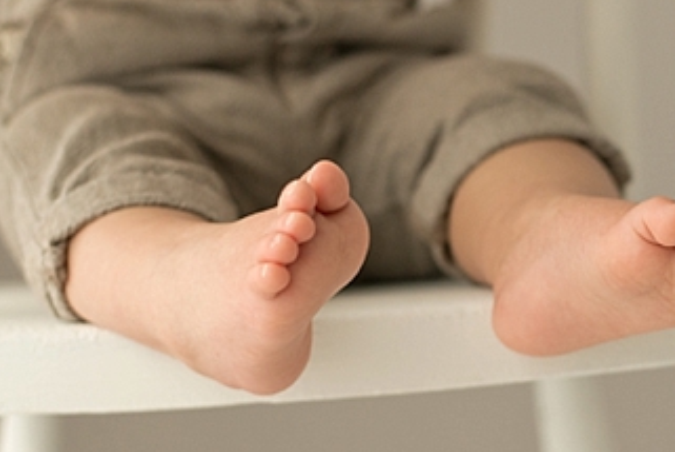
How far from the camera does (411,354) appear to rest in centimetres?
55

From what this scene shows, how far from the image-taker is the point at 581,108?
688 millimetres

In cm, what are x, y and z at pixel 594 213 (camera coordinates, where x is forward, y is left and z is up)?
(54, -9, 0)

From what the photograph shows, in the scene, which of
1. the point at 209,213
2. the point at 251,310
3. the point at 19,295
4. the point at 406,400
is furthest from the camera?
the point at 406,400

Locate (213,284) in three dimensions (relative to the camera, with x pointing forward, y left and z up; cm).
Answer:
(51, 4, -2)

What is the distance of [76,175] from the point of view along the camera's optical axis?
635 mm

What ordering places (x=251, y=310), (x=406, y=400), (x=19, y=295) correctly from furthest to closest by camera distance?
(x=406, y=400) → (x=19, y=295) → (x=251, y=310)

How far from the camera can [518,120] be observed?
0.65m

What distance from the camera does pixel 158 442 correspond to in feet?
4.00

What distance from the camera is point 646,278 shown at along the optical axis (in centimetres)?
49

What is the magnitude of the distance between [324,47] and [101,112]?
18 centimetres

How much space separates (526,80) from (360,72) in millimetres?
122

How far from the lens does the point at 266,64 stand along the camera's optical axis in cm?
81

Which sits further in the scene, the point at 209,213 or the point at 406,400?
the point at 406,400

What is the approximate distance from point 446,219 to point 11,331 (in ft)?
0.62

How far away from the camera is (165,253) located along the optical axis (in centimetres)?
55

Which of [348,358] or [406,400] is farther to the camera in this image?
[406,400]

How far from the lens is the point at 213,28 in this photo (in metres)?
0.79

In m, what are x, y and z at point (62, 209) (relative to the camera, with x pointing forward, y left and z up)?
(0.61, 0.10, 0.01)

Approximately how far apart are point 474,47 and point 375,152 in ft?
0.74

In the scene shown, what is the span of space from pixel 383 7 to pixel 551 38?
0.44 meters

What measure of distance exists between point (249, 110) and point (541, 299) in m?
0.26
